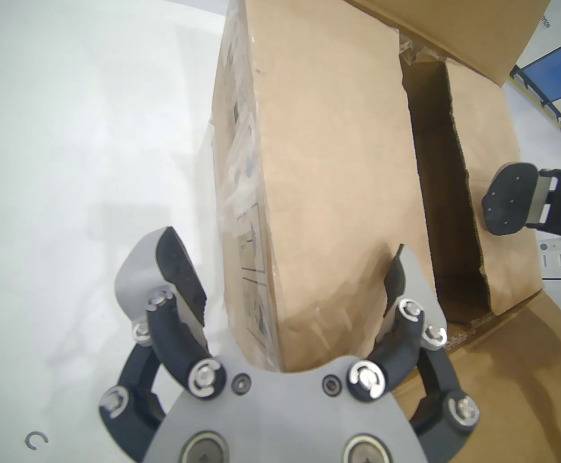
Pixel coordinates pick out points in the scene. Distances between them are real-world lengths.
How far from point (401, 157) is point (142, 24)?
1.057ft

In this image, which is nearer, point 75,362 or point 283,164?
point 283,164

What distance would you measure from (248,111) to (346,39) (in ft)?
0.270

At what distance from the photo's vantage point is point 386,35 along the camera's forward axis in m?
0.145

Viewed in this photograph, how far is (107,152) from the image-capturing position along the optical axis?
0.685 feet

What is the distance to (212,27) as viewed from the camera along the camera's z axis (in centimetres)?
26.7

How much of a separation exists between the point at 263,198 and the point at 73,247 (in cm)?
20.8

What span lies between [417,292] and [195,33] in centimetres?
36.2

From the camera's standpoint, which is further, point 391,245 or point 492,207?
point 492,207

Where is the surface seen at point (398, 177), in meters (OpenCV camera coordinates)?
(0.074, -0.034, 0.132)

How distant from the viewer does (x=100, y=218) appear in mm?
201

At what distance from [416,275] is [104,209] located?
258 millimetres

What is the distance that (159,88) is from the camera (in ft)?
0.771

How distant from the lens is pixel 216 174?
220 millimetres

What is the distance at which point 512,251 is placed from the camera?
0.582 ft

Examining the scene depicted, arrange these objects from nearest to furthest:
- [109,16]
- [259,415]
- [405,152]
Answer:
[259,415], [405,152], [109,16]

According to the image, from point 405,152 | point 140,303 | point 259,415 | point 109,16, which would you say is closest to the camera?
point 259,415

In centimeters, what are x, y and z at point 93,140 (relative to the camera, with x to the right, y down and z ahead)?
(-18.4, -9.0, 20.5)

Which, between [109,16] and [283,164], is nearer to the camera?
[283,164]

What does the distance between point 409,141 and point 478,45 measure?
0.532 feet

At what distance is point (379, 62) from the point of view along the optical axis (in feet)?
0.451

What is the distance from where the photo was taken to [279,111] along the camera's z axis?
102 mm

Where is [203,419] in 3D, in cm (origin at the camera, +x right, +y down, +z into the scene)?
(-1.9, 4.7, 5.1)
